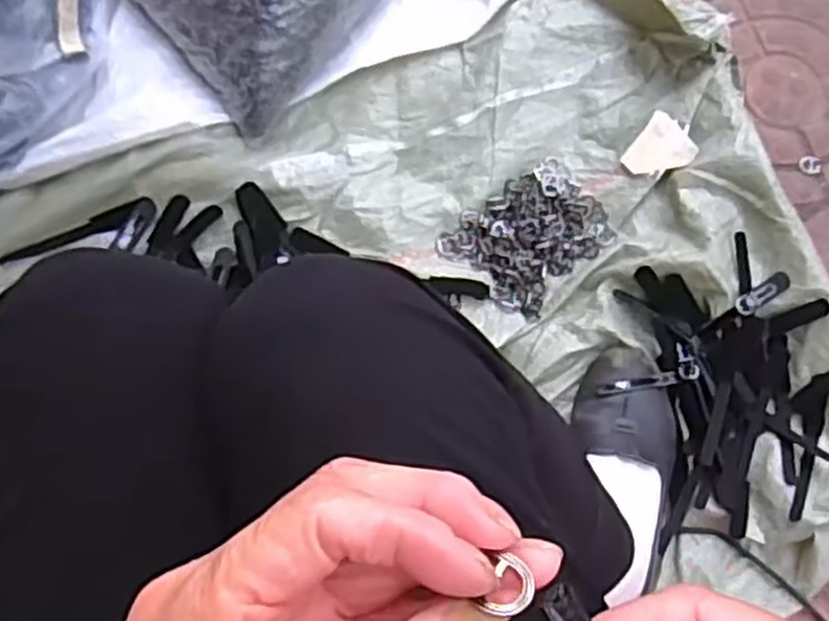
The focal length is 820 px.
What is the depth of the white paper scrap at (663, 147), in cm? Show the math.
Edges: (675, 119), (633, 175)
Actual span ≈ 6.7 cm
Span in the image = √((675 - 633)² + (175 - 119)²) = 70 px
Depth = focal length × actual span / span in the image = 820 × 6.7 / 70 = 78.5 cm
